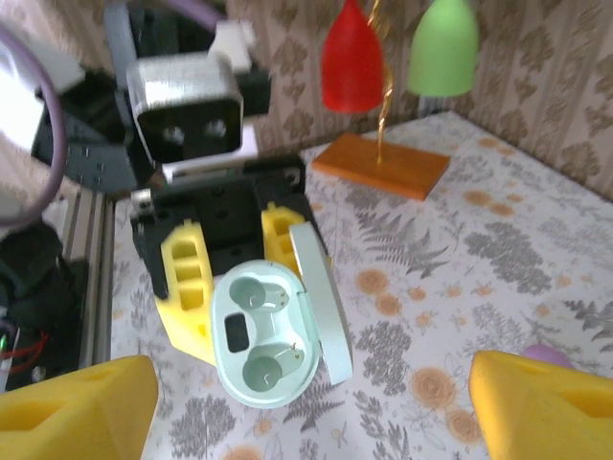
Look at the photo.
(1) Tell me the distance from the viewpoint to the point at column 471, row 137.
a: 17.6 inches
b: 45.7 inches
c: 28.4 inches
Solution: c
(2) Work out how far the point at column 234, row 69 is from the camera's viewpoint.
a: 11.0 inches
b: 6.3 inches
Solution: b
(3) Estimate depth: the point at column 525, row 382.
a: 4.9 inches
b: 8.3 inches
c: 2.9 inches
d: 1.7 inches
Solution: c
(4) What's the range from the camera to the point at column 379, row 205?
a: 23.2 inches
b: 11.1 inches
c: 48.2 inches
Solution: a
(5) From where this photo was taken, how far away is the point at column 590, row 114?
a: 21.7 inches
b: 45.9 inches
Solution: a
